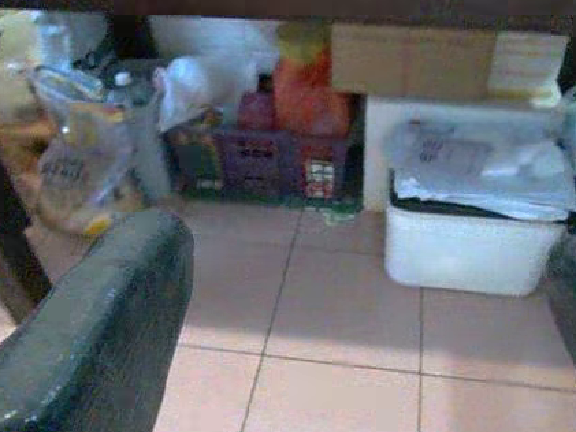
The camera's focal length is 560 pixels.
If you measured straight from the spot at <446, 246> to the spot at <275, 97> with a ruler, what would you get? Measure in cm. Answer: 48.6 cm
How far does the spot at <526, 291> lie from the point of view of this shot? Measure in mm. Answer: 1041 mm
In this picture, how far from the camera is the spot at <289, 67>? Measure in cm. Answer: 117.1 cm
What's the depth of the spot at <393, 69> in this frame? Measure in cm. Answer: 106.0 cm
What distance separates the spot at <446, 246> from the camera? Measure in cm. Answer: 99.9 cm
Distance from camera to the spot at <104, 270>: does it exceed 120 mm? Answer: no
